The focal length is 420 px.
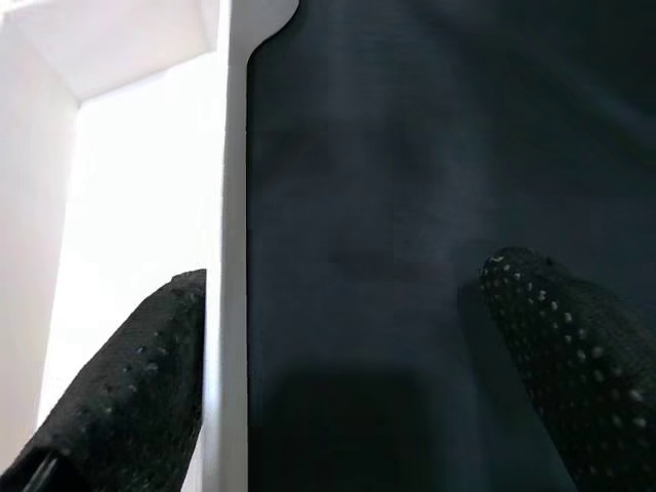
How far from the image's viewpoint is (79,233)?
5.92 inches

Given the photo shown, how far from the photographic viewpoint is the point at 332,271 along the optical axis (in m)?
0.121

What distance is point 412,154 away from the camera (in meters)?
0.137

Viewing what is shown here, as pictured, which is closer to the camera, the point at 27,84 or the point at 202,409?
the point at 202,409

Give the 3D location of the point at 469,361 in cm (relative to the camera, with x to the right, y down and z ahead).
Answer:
(3.8, 3.1, 10.9)

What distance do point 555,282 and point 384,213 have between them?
0.060 meters

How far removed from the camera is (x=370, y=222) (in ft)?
0.417

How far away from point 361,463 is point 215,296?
0.057m

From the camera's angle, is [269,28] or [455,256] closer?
[455,256]

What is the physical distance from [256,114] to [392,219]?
0.196ft

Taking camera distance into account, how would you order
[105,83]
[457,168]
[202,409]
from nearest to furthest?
[202,409]
[457,168]
[105,83]

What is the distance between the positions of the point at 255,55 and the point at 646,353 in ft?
0.474

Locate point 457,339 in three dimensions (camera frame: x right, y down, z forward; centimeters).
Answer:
(3.6, 2.6, 11.2)

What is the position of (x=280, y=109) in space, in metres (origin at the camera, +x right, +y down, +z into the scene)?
(-0.015, -0.046, 0.144)

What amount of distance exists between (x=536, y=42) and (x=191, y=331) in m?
0.156

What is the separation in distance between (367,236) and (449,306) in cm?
3.1

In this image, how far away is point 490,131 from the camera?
0.139 meters

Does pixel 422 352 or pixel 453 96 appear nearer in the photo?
pixel 422 352

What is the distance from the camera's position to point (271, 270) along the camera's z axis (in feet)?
0.401

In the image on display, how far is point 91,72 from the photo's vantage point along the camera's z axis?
0.554 feet

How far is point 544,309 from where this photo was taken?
7.5 centimetres

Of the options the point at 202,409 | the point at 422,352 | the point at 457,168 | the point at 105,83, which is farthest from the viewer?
the point at 105,83

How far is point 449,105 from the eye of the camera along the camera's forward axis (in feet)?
0.472
